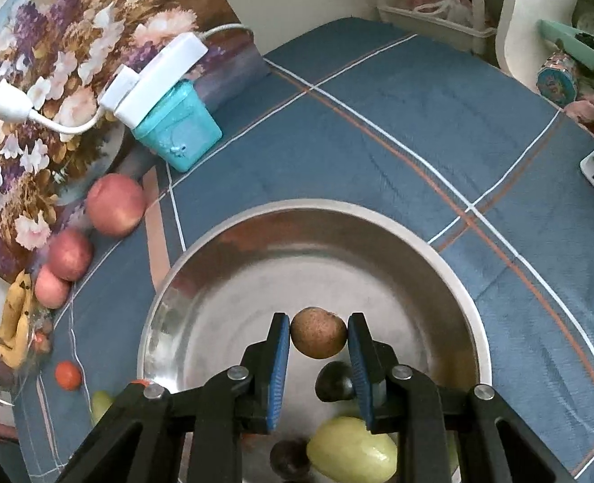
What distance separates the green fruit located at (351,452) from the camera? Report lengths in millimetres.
That's 101 mm.
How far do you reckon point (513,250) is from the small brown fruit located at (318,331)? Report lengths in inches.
Straight line: 5.4 in.
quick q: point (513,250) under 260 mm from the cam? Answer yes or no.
Yes.
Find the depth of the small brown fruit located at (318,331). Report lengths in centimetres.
I'd say 11.5 cm.
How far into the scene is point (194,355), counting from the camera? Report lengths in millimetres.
About 189 mm.
